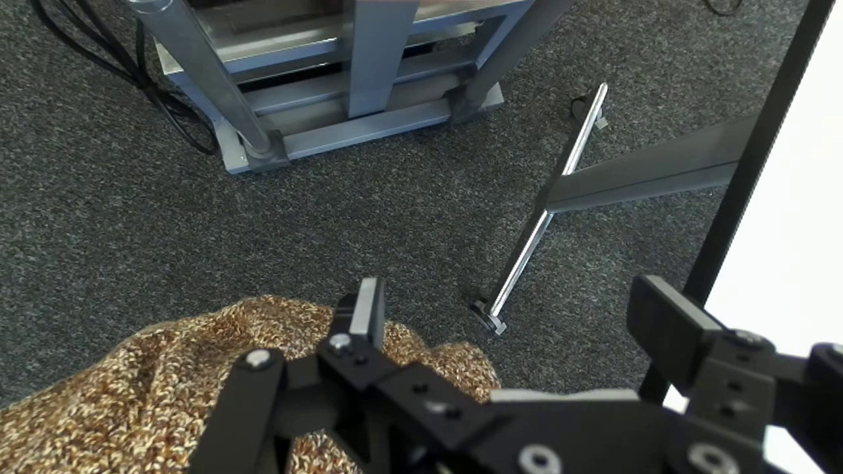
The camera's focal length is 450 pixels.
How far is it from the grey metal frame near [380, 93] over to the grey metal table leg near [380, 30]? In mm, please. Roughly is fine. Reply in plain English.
Taking depth into account, the grey metal frame near [380, 93] and the grey metal table leg near [380, 30] are 247 mm apart.

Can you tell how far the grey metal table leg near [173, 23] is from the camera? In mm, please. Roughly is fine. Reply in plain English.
From where the picture was taken, the grey metal table leg near [173, 23] is about 362 mm away.

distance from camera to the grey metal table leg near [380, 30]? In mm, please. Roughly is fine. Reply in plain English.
The distance from the camera to the grey metal table leg near [380, 30] comes out to 601 mm.

